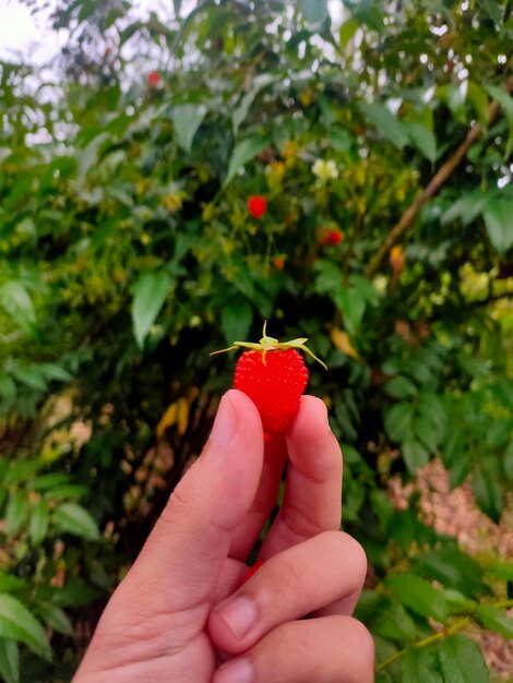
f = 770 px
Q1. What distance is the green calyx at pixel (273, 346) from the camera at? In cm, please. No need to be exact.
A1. 23 centimetres or so.

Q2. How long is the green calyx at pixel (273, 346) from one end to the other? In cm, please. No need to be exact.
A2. Probably 3 centimetres.

